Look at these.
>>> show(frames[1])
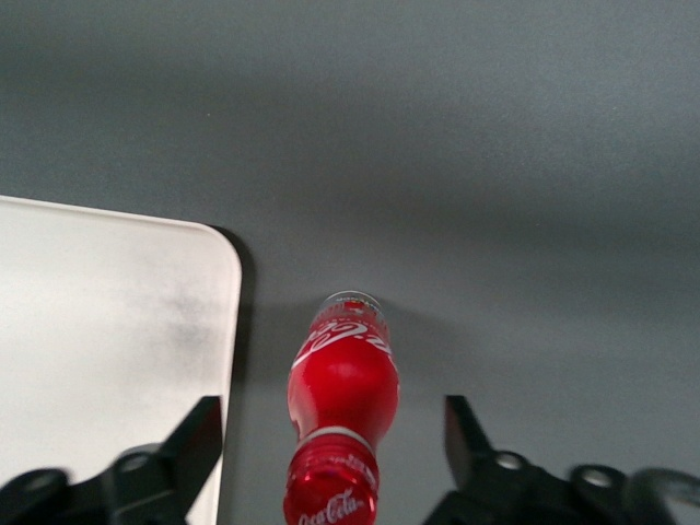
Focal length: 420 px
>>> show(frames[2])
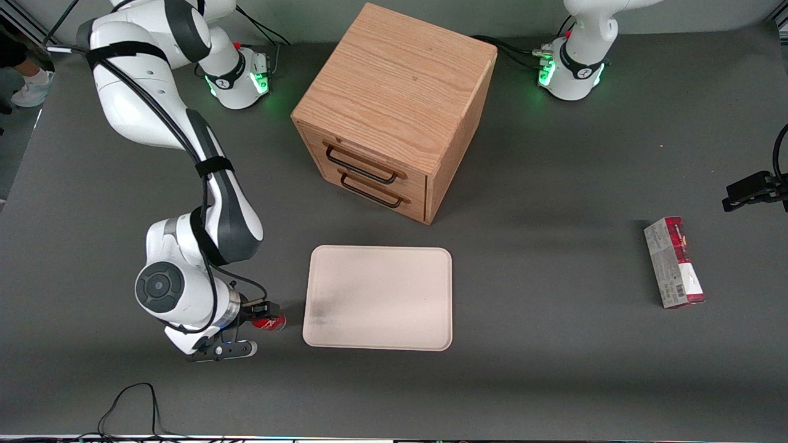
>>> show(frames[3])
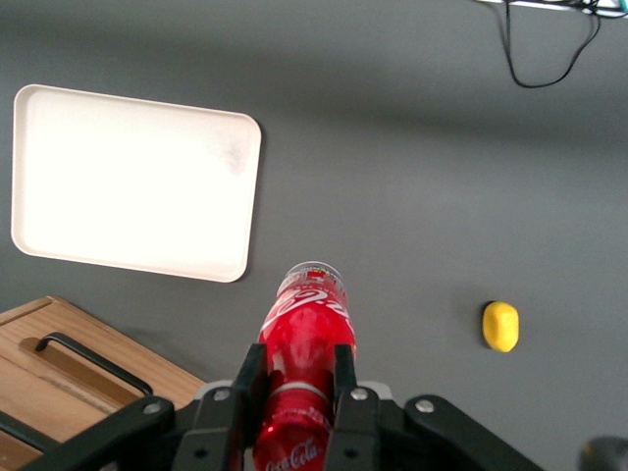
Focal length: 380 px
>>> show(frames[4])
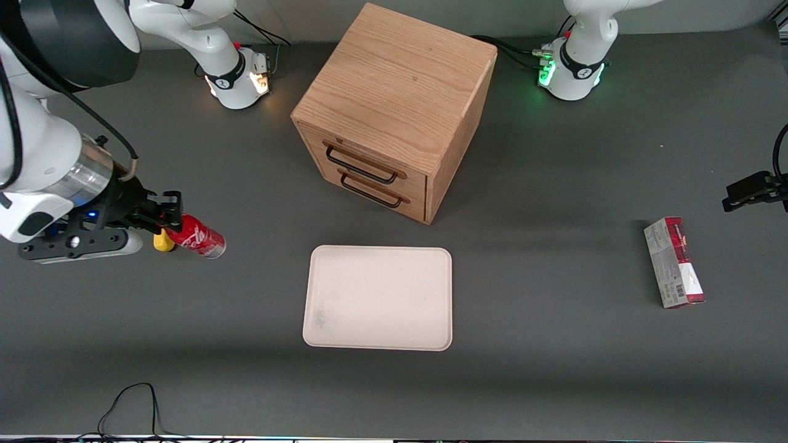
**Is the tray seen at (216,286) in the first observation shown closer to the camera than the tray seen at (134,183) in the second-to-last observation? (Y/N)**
Y

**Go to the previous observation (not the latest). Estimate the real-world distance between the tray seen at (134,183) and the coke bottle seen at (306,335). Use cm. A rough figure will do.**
54

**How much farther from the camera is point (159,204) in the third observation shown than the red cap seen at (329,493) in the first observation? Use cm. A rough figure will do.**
49

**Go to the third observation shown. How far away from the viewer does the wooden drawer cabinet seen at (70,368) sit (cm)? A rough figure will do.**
50

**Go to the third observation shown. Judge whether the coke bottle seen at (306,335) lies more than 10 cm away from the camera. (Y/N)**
Y

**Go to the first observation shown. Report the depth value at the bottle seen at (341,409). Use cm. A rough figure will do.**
15

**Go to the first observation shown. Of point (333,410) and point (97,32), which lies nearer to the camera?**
point (333,410)

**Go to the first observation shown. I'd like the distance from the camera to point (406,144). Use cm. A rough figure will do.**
28

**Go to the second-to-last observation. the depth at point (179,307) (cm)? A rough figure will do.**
63

